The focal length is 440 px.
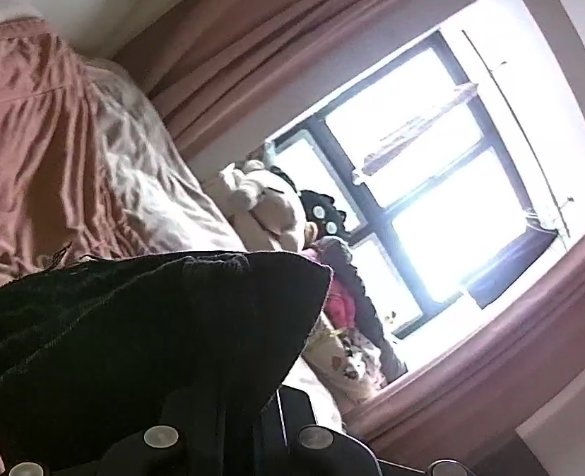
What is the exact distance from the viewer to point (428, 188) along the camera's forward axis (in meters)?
2.536

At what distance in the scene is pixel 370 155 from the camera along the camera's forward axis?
199.6 centimetres

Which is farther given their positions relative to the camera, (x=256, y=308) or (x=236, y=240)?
(x=236, y=240)

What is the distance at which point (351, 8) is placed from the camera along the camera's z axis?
4.714ft

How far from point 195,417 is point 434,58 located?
106.32 inches

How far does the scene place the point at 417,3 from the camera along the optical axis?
1483 mm

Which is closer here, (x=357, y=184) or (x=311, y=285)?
(x=311, y=285)

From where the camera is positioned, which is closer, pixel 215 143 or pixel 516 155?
pixel 215 143

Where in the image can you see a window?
(434, 186)

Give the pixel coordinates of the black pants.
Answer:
(117, 341)

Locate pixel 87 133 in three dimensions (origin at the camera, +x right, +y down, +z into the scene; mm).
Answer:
(-401, -210, 776)

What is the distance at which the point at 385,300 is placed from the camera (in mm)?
2674

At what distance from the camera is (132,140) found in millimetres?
1009

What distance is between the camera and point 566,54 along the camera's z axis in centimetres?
148.6

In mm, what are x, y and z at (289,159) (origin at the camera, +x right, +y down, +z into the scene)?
(-14, -441, 2430)

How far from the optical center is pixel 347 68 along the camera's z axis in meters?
1.555

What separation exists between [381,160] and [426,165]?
65.8cm

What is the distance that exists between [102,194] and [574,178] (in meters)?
2.330

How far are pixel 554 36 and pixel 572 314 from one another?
1.233m
